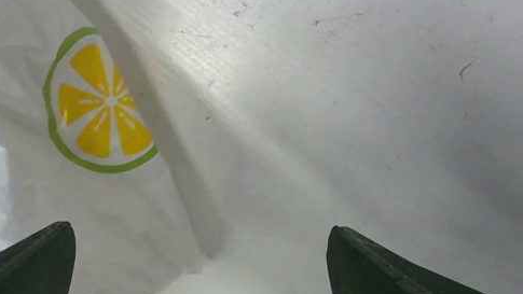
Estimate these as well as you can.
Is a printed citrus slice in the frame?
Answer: Yes
